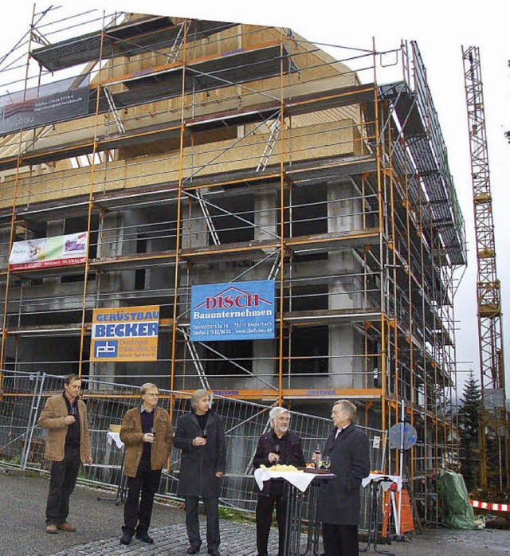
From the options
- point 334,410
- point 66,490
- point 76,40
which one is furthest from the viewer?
point 76,40

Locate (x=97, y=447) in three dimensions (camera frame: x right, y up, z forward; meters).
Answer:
(-3.05, -3.29, 13.16)

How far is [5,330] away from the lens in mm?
20969

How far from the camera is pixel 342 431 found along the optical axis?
6293mm

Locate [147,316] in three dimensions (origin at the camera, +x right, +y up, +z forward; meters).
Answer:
(-3.00, -1.07, 18.83)

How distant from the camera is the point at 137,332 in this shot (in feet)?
61.8

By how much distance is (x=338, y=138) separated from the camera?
1894 cm

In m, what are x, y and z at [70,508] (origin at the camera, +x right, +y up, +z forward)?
(-2.40, -3.01, 8.84)

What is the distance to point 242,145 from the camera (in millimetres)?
20141

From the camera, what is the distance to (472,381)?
185 ft

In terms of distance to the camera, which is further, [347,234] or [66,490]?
[347,234]

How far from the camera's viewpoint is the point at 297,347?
24312 mm

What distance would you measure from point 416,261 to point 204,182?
10214mm

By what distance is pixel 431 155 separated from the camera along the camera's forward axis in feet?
73.9

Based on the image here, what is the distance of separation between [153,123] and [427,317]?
43.7 ft

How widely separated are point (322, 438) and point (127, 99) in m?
14.7

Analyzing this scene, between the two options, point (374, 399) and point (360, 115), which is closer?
point (374, 399)

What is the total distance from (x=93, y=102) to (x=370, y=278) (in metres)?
11.5

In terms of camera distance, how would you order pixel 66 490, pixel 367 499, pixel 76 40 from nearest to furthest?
pixel 66 490 < pixel 367 499 < pixel 76 40

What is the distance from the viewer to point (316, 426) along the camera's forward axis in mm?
13234

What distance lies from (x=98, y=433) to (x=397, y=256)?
33.2 feet

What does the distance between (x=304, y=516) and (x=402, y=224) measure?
568 inches

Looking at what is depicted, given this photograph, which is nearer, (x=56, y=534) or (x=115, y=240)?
(x=56, y=534)
